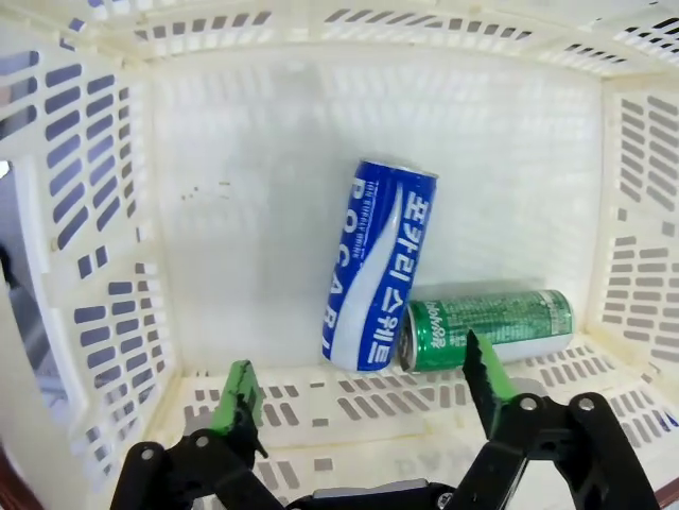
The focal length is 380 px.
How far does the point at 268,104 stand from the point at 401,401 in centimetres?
21.9

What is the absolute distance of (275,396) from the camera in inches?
10.19

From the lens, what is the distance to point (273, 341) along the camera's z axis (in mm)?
287

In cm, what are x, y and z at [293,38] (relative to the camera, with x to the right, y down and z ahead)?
(-3.0, -14.4, 22.0)

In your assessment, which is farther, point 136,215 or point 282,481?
point 136,215

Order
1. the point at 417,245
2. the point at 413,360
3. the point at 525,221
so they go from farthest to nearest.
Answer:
the point at 525,221 → the point at 413,360 → the point at 417,245

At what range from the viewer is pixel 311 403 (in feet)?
0.82

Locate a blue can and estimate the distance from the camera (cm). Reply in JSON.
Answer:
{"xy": [379, 266], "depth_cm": 22.3}

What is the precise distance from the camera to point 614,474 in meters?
0.06

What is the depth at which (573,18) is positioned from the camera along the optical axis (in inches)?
5.49

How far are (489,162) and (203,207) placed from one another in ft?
0.69

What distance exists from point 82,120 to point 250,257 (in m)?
0.15

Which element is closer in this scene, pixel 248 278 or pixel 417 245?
pixel 417 245

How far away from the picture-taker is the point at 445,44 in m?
0.23

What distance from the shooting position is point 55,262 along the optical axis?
133mm

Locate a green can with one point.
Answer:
[488,328]

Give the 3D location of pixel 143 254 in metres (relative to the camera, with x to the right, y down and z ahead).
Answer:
(-0.131, -0.004, 0.234)

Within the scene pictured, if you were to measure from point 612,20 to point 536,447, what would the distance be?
19.1cm

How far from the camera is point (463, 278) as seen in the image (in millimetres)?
287
